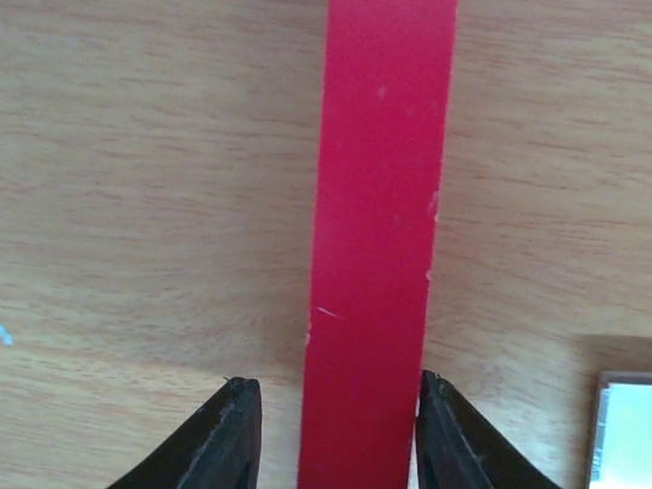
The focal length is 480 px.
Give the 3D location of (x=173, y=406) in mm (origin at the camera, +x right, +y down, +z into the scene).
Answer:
(-36, 38, 112)

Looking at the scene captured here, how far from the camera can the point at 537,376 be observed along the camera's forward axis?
3.93 inches

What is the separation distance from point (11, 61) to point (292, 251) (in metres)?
0.07

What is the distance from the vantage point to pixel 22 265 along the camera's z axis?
11.2 centimetres

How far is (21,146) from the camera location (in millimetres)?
107

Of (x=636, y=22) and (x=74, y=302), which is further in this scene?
(x=74, y=302)

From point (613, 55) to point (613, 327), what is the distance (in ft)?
0.18

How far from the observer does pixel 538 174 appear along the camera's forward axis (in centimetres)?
9.3

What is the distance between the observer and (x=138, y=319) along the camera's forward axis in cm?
11.0

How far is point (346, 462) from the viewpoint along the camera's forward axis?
9.0 cm

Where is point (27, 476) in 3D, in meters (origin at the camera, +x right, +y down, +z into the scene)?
(-0.075, 0.058, 0.121)

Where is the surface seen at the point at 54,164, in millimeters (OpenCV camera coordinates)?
(-61, -18, 107)

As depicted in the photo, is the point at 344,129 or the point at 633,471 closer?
the point at 344,129

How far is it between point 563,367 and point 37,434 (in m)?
0.12

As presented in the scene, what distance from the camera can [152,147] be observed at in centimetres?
10.3

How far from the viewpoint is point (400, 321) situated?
3.29 inches

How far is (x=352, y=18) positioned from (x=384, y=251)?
0.125ft

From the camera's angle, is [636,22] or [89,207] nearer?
[636,22]

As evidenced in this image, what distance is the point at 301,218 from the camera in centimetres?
10.1

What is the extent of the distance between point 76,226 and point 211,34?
0.05 meters

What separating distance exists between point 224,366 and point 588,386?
79 millimetres
